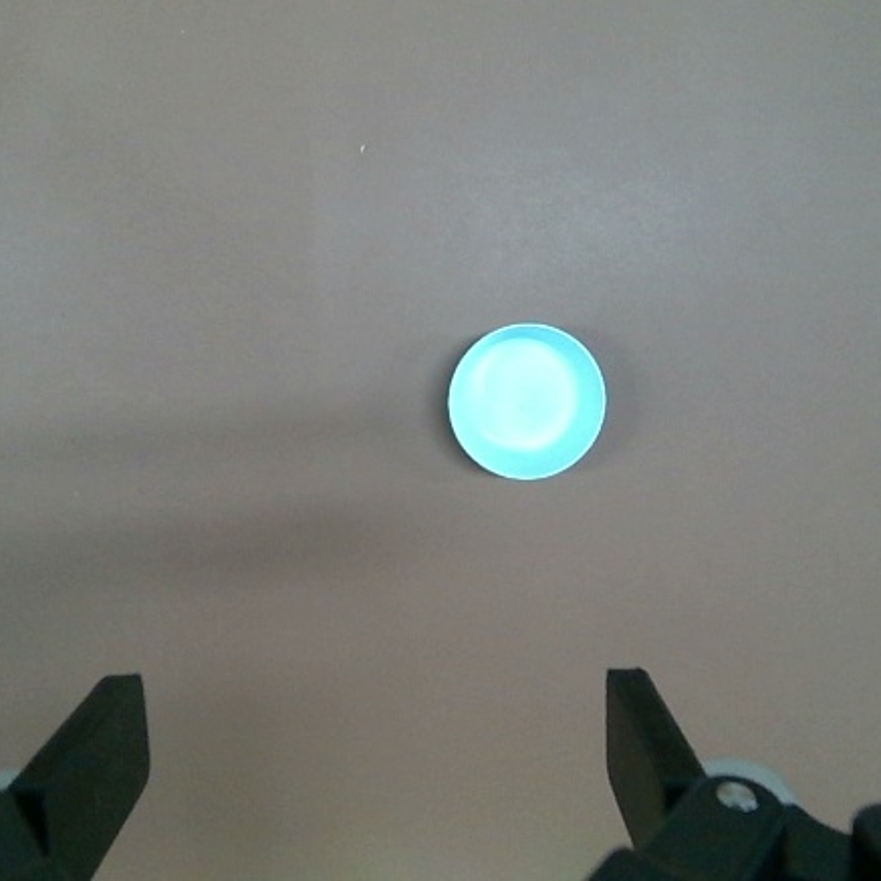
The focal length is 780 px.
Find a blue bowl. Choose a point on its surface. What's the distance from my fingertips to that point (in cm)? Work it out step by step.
Where the fingertips would meet: at (377, 684), depth ≈ 16.4 cm
Blue bowl: at (529, 396), depth ≈ 63.7 cm
Ahead = object depth - fingertip depth = 63.7 - 16.4 = 47.3 cm
Right of the fingertips ≈ 9.3 cm
Down from the fingertips ≈ -6.3 cm
Total distance = √(ahead² + right² + down²) = √(47.3² + 9.3² + (-6.3)²) = 48.6 cm
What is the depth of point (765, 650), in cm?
66.5
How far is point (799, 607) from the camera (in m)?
0.659
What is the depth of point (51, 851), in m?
0.114
